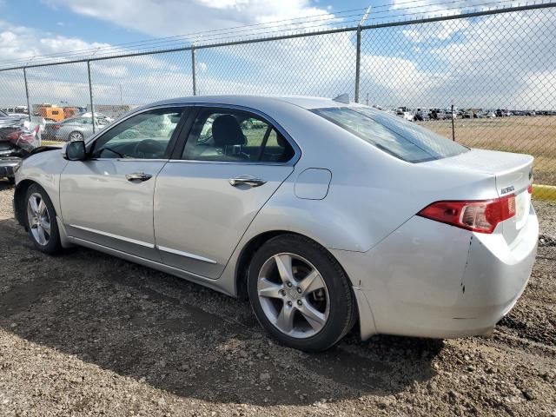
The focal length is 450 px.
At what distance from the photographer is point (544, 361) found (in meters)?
2.70

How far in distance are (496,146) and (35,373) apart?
13.1 meters

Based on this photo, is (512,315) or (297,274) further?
(512,315)

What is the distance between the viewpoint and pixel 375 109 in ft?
11.4

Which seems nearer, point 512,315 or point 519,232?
point 519,232

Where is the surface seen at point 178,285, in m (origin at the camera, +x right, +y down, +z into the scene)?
(-0.85, 0.65, 3.85)

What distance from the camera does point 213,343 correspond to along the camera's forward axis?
292cm

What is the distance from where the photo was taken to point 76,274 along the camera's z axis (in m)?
4.07

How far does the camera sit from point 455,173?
230 cm

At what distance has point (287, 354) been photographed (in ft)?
9.10

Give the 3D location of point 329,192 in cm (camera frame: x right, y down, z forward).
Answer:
(29, -9, 251)

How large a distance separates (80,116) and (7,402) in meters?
16.7

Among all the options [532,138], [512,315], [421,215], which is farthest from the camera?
[532,138]

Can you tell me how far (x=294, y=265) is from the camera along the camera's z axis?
2742 millimetres

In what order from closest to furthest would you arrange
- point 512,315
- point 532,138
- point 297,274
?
1. point 297,274
2. point 512,315
3. point 532,138

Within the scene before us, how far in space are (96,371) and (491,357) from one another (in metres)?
2.35

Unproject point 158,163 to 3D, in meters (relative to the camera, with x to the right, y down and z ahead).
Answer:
(-0.89, -0.34, 3.39)

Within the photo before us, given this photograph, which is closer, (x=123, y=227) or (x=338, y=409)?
(x=338, y=409)

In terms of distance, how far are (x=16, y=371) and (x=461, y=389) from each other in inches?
98.3

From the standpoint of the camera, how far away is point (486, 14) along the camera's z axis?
519 cm

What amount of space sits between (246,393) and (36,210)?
324 cm

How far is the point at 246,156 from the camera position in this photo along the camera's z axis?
2.99m

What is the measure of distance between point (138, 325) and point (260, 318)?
0.89 m
